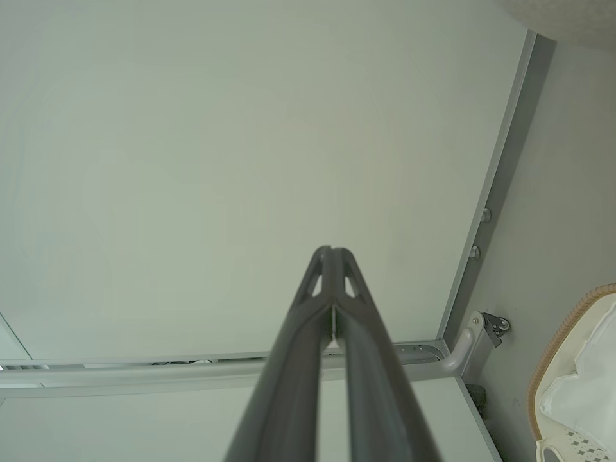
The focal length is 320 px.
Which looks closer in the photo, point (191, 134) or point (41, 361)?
point (191, 134)

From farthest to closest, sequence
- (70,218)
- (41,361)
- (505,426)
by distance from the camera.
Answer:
(41,361) > (505,426) > (70,218)

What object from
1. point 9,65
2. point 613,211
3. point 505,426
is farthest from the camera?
point 505,426

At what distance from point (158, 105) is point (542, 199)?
2.448 feet

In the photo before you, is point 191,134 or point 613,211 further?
point 191,134

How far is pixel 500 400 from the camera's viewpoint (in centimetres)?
73.8

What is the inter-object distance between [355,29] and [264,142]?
0.825ft

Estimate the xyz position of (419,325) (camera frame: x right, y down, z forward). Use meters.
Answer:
(0.321, 0.270, 0.885)

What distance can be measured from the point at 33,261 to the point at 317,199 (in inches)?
24.80

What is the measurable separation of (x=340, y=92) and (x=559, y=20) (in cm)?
37.4

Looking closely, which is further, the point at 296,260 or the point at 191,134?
the point at 296,260

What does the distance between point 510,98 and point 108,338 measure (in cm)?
107.3

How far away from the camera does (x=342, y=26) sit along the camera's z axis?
0.52m

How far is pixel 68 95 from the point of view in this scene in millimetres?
537

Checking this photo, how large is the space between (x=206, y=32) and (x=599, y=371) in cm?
76.7

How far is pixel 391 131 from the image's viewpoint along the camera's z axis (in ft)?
1.98

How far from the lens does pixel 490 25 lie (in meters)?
0.51

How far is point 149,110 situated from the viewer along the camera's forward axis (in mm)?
562

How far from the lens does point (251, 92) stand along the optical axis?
562 millimetres

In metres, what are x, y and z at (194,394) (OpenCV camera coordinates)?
(-0.267, 0.389, 0.751)

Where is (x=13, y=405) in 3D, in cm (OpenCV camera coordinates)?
(-67.4, 39.8, 71.0)

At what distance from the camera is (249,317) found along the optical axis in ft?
2.70

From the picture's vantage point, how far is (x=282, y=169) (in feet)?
2.09
